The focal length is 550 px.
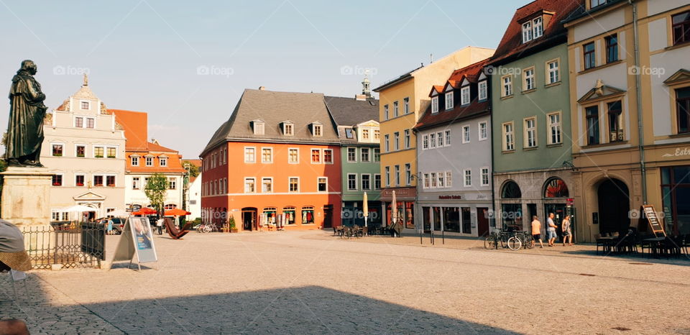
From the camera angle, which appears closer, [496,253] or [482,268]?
[482,268]

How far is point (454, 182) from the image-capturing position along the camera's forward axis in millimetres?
39156

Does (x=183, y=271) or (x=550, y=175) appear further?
(x=550, y=175)

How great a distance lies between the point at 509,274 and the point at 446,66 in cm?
3258

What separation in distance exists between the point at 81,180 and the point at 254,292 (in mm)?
55950

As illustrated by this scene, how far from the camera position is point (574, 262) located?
61.7ft

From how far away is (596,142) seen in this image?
88.7 ft

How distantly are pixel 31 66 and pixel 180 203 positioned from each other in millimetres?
58021

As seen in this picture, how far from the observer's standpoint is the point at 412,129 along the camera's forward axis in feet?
146

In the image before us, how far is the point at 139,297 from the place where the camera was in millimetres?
11477

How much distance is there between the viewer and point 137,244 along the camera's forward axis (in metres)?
16.8

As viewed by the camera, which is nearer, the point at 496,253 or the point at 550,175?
the point at 496,253

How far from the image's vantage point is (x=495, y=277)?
47.9 feet

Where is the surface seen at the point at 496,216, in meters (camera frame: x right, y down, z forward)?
(9.57, 3.11, 34.53)

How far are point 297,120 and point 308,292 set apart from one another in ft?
163

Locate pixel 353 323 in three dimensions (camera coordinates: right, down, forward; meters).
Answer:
(0.14, 2.49, 8.75)

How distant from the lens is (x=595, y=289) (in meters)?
12.1

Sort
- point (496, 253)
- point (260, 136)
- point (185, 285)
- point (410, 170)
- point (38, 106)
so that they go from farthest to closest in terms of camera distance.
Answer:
point (260, 136) → point (410, 170) → point (496, 253) → point (38, 106) → point (185, 285)

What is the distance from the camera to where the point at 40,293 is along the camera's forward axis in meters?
11.9

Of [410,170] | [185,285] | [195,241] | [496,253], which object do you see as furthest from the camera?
[410,170]

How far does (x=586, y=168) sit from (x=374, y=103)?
4193cm

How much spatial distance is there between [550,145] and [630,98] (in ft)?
18.0

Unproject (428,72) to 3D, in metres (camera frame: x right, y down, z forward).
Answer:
(6.85, -7.79, 44.66)
